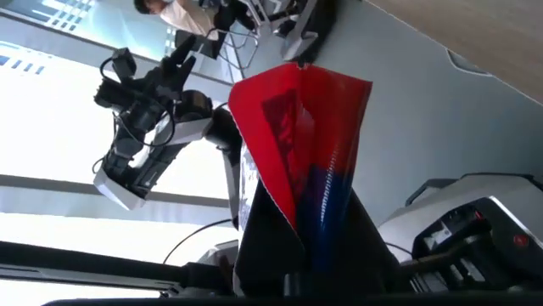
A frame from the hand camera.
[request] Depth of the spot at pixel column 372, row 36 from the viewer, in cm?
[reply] 165.6
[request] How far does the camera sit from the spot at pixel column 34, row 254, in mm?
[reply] 310
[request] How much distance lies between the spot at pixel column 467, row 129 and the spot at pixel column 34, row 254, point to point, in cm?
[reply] 129.9
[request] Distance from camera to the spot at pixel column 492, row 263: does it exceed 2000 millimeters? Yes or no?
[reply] No.
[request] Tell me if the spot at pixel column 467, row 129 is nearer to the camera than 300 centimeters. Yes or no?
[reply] Yes.
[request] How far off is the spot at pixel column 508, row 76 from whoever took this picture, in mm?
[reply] 352
